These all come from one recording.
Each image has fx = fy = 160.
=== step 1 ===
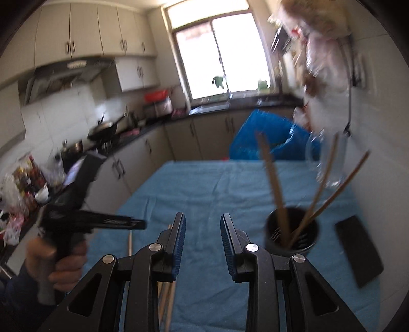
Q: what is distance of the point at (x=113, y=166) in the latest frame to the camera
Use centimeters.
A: It's about 107.1 cm away.
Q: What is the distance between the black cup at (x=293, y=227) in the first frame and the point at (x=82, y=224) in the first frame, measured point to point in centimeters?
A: Estimated: 28.1 cm.
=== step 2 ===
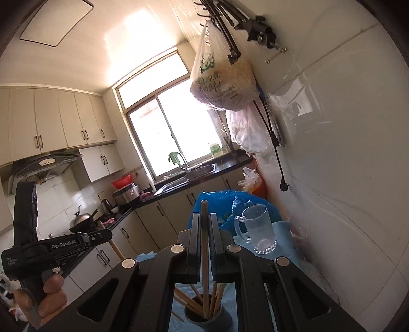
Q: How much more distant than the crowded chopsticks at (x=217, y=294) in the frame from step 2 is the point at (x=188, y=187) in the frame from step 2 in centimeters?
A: 134.5 cm, approximately.
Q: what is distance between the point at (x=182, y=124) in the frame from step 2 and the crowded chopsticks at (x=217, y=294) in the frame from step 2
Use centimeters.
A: About 207.1 cm.
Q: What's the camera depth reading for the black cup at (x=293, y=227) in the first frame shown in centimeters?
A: 20.1 cm or so.
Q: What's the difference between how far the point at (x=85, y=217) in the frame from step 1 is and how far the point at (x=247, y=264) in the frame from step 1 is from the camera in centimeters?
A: Depth difference is 6.4 cm.
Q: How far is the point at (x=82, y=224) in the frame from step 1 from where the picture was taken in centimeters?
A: Close to 13.1 cm.
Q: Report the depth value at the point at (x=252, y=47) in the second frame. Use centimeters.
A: Roughly 30.6 cm.
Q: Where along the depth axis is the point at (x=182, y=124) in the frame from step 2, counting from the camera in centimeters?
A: Estimated at 205.5 cm.
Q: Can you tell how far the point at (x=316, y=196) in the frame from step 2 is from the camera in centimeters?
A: It's 36.0 cm away.
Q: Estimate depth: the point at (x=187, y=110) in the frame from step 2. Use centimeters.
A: Depth: 199.0 cm.
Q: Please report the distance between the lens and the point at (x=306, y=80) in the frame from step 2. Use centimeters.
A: Depth: 19.9 cm.
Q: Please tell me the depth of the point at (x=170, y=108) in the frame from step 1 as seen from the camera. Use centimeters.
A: Roughly 161.8 cm from the viewpoint.
